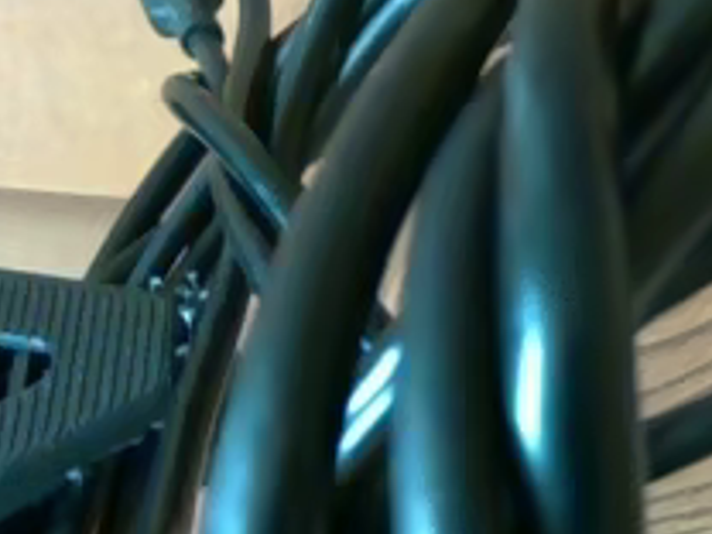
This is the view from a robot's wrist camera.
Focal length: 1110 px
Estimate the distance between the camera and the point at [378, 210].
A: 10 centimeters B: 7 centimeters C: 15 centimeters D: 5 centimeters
B: 7 centimeters
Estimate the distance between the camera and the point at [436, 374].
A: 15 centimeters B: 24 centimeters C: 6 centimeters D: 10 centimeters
C: 6 centimeters
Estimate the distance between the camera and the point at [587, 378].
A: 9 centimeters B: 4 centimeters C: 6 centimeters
C: 6 centimeters
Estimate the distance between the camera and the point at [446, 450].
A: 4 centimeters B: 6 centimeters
B: 6 centimeters
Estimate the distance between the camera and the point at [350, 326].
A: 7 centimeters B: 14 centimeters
A: 7 centimeters
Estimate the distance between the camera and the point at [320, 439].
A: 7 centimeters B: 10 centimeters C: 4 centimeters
A: 7 centimeters
